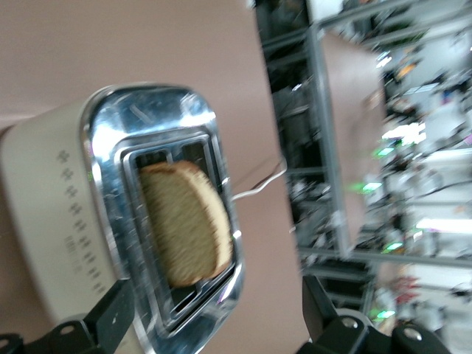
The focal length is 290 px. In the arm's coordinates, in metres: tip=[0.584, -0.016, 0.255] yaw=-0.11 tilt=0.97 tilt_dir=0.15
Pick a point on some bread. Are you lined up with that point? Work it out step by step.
Bread: pixel (185, 222)
Going straight down, the gripper lands at: (132, 266)
Gap right in the image: about 0.035 m
Gap up in the image: about 0.031 m
Image right, in the arm's axes = (cos(yaw), sin(yaw)) = (cos(-0.11), sin(-0.11)) = (0.994, -0.110)
Image up, in the arm's axes = (-sin(yaw), cos(yaw)) = (0.110, 0.994)
Move = gap right * image right + gap up * image up = 0.035 * (0.994, -0.110) + 0.031 * (0.110, 0.994) = (0.038, 0.027) m
Target = tip + move = (0.584, -0.016) + (0.038, 0.027) = (0.622, 0.011) m
Length of the move = sqrt(0.038^2 + 0.027^2) = 0.047 m
Lined up (within 0.02 m)? 0.047 >= 0.02, so no
